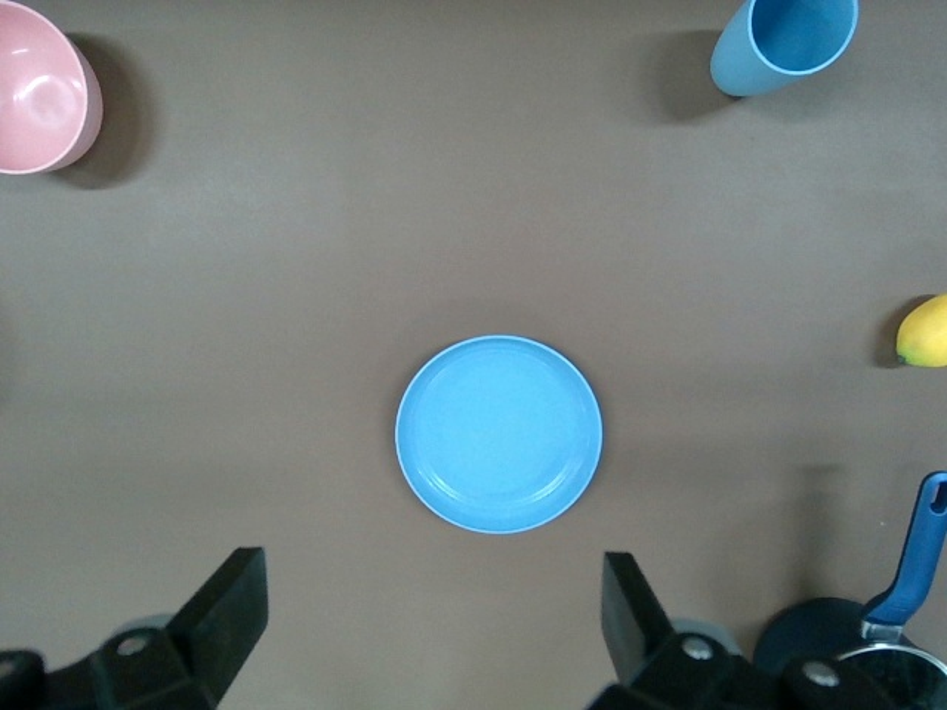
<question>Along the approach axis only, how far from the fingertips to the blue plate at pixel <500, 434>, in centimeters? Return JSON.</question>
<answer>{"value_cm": 39.8}</answer>
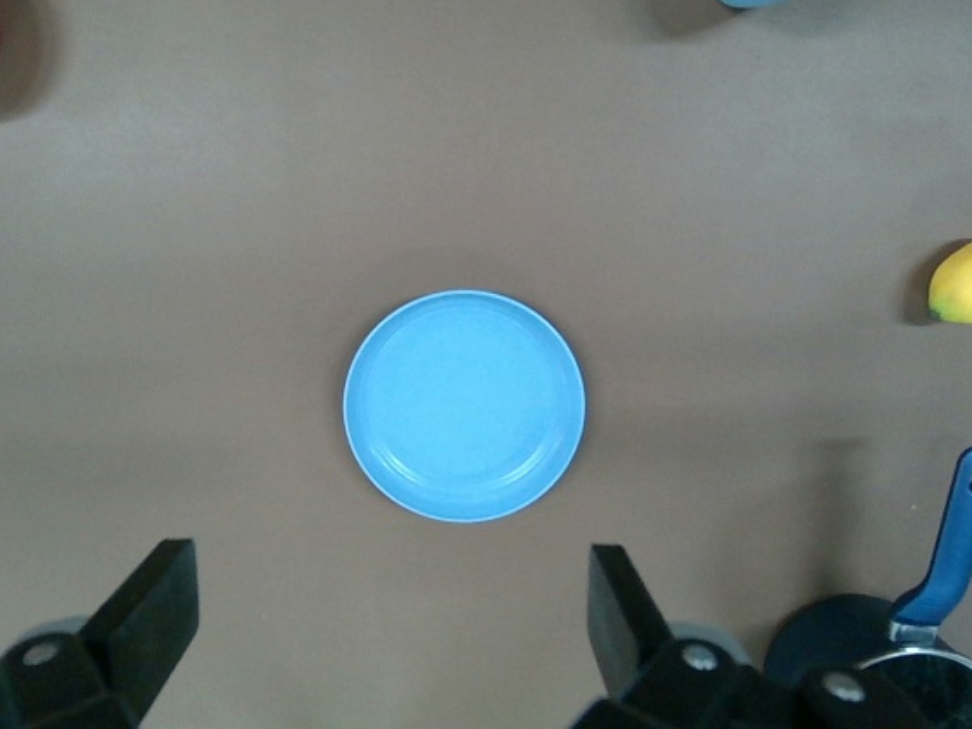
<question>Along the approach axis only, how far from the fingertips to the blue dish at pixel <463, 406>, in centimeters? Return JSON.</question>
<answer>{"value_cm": 39.7}</answer>
